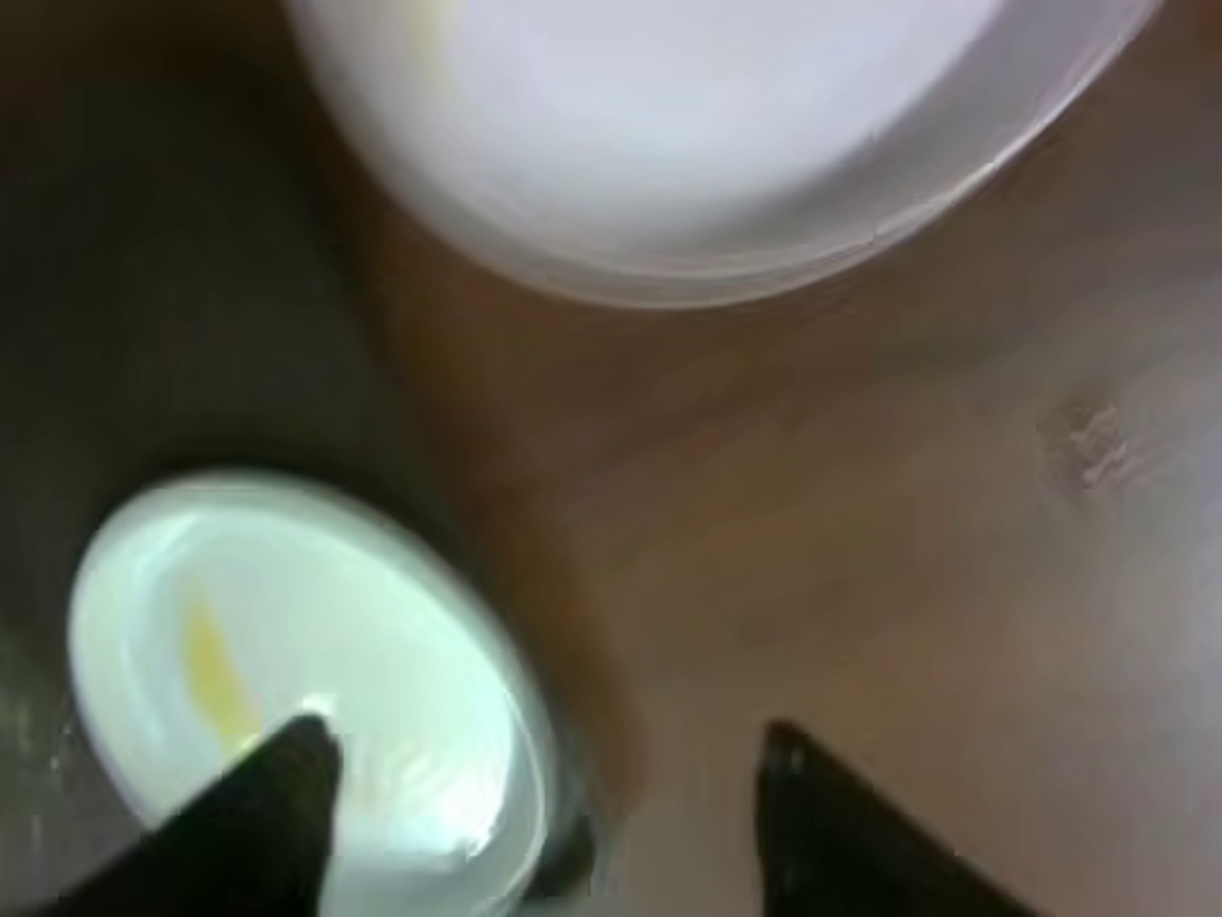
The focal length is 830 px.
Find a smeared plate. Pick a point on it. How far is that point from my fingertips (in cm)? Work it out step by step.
Where the fingertips would meet: at (538, 759), depth: about 9.5 cm
Smeared plate: at (281, 648), depth: about 30.2 cm
Ahead = object depth - fingertip depth = 30.2 - 9.5 = 20.7 cm
Right of the fingertips: about -9.4 cm
Down from the fingertips: about 3.6 cm
Total distance = sqrt(ahead^2 + right^2 + down^2) = sqrt(20.7^2 + (-9.4)^2 + 3.6^2) = 23.0 cm
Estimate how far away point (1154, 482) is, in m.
0.198
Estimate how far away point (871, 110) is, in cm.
18.1
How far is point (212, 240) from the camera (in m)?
0.253
